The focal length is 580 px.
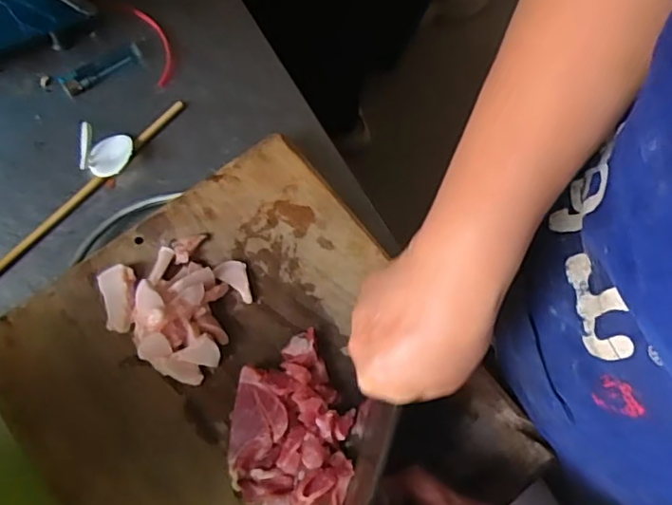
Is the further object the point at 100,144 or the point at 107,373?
the point at 100,144

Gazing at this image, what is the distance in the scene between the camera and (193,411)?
0.443 m

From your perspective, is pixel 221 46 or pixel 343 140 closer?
pixel 221 46

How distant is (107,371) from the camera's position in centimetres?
45.1

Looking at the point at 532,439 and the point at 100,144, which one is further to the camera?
the point at 100,144

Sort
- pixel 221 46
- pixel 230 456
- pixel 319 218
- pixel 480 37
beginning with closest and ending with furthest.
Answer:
pixel 230 456 < pixel 319 218 < pixel 221 46 < pixel 480 37

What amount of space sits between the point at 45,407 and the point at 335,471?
228 millimetres

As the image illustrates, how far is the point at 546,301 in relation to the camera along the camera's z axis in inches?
15.18

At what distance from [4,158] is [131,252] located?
6.80 inches

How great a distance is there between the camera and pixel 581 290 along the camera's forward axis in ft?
1.174

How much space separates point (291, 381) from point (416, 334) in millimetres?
138

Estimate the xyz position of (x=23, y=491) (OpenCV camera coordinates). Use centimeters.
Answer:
(-23.6, 18.0, 43.7)

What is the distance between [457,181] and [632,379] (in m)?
0.148

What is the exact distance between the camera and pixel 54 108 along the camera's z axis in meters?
0.558

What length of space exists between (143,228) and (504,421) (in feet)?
1.086

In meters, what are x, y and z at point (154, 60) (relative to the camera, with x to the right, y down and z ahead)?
(-0.182, -0.192, 0.579)

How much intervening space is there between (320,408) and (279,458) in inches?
1.76

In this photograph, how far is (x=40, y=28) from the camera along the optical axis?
552 millimetres

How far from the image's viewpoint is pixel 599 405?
351 millimetres

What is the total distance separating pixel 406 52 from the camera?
1385 millimetres

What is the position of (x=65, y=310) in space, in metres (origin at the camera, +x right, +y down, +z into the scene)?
(-0.217, 0.047, 0.464)

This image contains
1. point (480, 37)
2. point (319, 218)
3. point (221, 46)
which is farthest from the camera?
point (480, 37)

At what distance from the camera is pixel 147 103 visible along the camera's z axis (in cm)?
56.7
